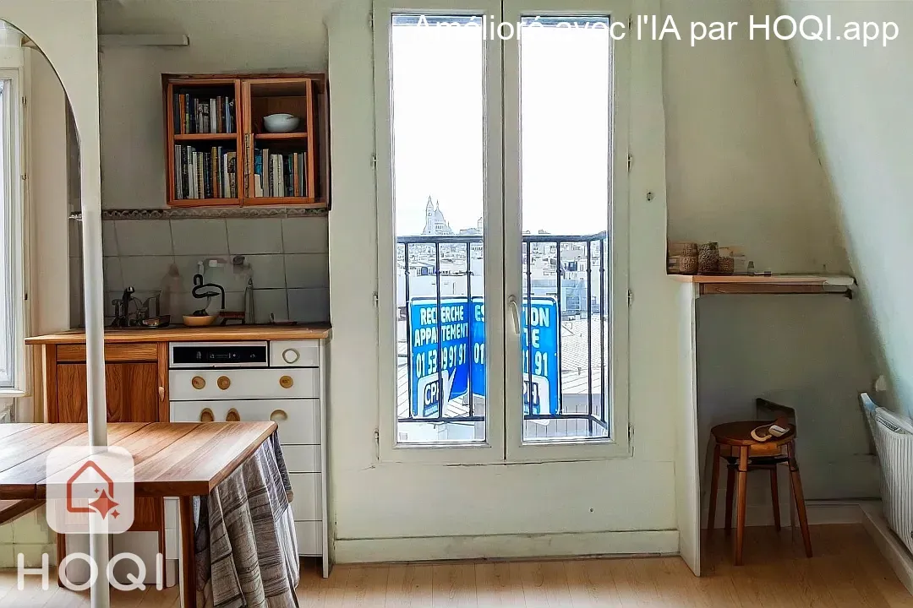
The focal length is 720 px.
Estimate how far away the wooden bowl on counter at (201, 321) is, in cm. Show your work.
Endpoints: (182, 317), (217, 317)
Physical span ≈ 15.1 cm
Span in pixels = 217 − 182 = 35 px
Distance = focal length × physical span / span in pixels = 720 × 15.1 / 35 = 310.6 cm
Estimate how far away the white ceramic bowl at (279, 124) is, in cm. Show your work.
Endpoints: (262, 122), (299, 122)
Physical span ≈ 16.0 cm
Span in pixels = 299 − 262 = 37 px
Distance = focal length × physical span / span in pixels = 720 × 16.0 / 37 = 311.4 cm
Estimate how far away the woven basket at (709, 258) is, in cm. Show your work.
Endpoints: (708, 242), (708, 274)
Physical span ≈ 13.4 cm
Span in pixels = 274 − 242 = 32 px
Distance = focal length × physical span / span in pixels = 720 × 13.4 / 32 = 301.5 cm
